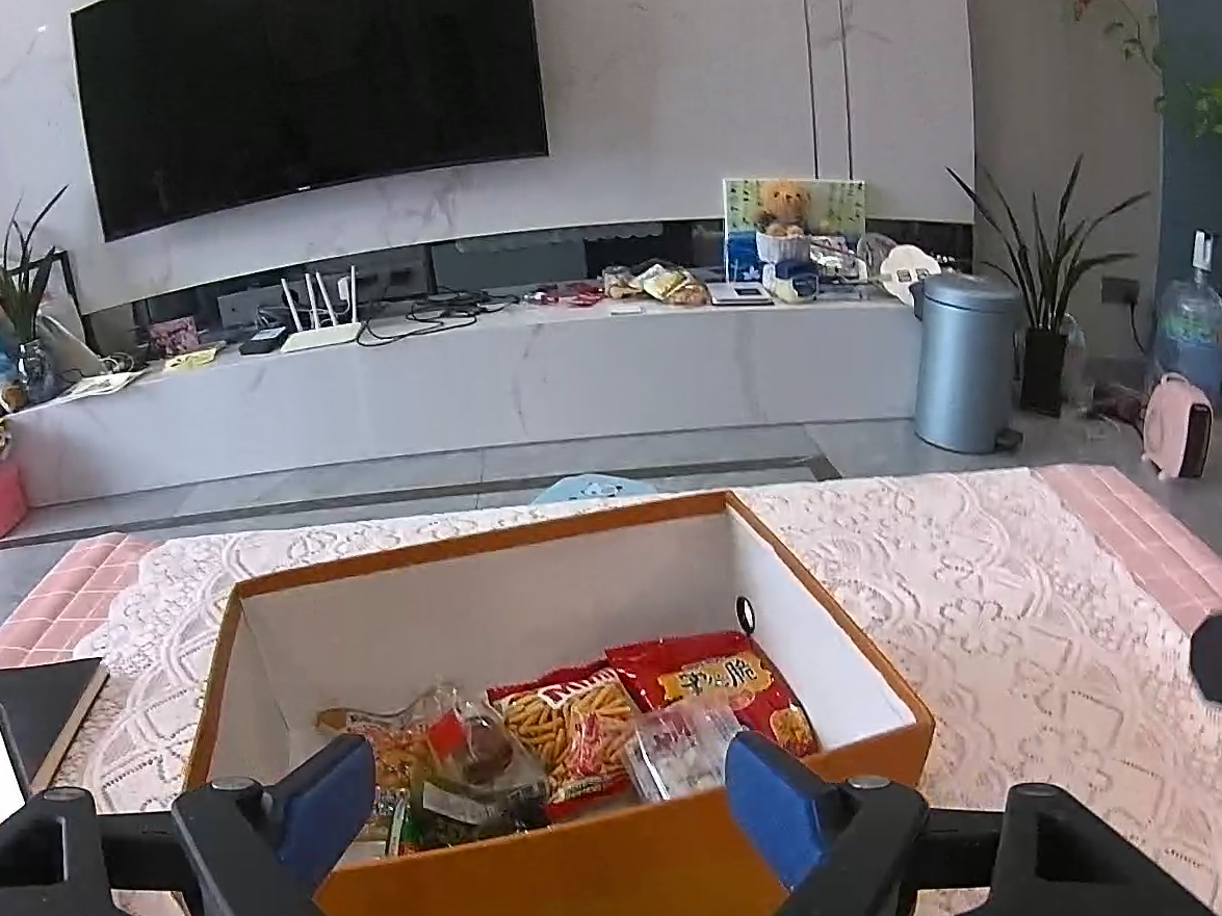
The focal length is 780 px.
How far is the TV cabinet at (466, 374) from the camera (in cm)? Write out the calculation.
Real size ≈ 30.1 cm
Edges: (462, 327), (474, 448)
Apparent size = √((474 − 462)² + (448 − 327)²) = 122 px
Depth = focal length × real size / apparent size = 780 × 30.1 / 122 = 192.4 cm
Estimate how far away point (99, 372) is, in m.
1.940
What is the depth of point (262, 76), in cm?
155.0
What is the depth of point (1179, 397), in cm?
137.5
